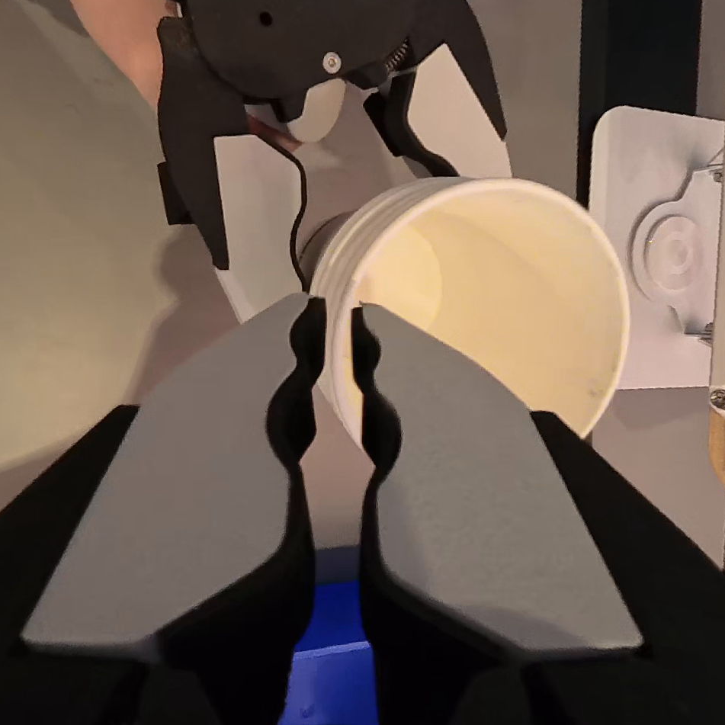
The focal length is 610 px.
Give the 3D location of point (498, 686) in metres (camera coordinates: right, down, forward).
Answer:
(0.013, 0.031, 0.060)

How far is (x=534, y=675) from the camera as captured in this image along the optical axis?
0.204 feet

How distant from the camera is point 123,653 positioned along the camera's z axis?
0.200 feet

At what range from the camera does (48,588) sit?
66 mm

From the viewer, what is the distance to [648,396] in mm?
538

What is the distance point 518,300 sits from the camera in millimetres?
200

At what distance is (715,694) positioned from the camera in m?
0.061

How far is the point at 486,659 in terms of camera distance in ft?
0.210

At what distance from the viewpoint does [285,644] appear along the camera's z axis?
0.076 m

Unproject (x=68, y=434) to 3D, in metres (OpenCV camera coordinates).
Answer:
(-0.184, 0.044, 0.375)

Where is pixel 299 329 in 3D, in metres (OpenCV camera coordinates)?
(-0.012, -0.006, 0.114)

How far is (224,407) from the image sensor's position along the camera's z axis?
0.093 metres
